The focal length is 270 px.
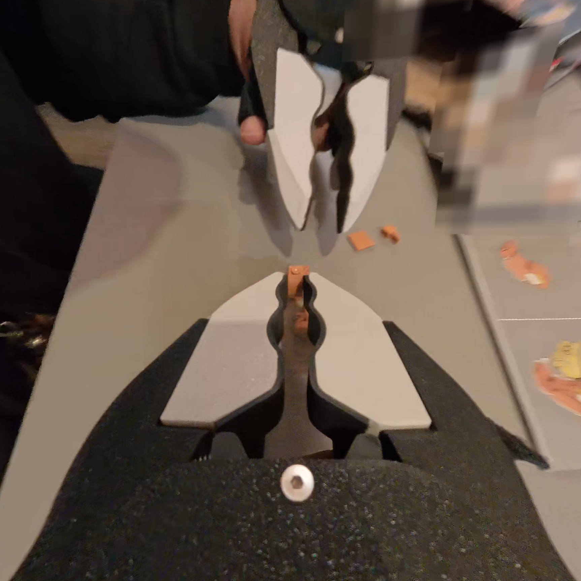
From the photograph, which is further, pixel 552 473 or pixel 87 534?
pixel 552 473

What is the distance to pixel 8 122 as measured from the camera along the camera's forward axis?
176mm

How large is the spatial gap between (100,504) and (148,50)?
307mm

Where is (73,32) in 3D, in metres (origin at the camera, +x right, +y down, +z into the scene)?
(-0.173, -0.206, 0.226)

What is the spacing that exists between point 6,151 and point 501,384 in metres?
0.349

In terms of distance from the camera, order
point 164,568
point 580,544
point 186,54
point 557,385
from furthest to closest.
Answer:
point 186,54 > point 557,385 > point 580,544 > point 164,568

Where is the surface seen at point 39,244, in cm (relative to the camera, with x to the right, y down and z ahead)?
(-16.5, -3.0, 18.5)

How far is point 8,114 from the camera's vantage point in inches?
6.95

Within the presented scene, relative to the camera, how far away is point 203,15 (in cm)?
21.0

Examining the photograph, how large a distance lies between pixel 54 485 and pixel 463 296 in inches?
11.10

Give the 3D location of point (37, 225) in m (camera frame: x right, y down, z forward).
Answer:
(-0.167, -0.043, 0.186)

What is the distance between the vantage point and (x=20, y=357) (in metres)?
0.167

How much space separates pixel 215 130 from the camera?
0.897 ft

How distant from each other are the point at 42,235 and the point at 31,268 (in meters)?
0.026

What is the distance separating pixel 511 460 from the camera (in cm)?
5.6

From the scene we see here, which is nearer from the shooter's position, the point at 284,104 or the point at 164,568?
the point at 164,568

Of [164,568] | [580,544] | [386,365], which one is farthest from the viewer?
[580,544]

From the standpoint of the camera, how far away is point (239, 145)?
266 millimetres

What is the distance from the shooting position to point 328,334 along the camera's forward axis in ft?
0.291

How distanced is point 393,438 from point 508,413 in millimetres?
169

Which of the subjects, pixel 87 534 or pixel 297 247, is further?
pixel 297 247

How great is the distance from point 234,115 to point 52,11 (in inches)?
5.84

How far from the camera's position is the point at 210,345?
84 millimetres
